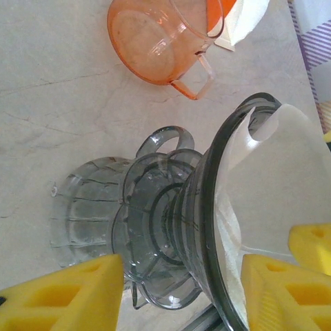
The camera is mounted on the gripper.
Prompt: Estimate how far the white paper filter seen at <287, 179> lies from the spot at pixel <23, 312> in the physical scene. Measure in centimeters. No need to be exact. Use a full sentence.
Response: The distance of the spot at pixel <23, 312> from the white paper filter seen at <287, 179> is about 12 centimeters.

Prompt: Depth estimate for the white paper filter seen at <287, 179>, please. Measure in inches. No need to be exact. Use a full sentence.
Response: Relative to the camera, the white paper filter seen at <287, 179> sits at a depth of 5 inches.

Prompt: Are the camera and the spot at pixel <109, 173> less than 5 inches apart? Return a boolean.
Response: false

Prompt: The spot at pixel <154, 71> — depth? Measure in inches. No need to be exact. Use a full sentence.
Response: From the viewpoint of this photo, the spot at pixel <154, 71> is 12 inches away.

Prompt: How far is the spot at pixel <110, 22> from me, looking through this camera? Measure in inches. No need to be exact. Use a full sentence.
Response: The spot at pixel <110, 22> lies at roughly 11 inches from the camera.

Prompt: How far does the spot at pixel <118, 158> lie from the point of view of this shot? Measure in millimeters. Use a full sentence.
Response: The estimated depth of the spot at pixel <118, 158> from the camera is 261 millimeters.

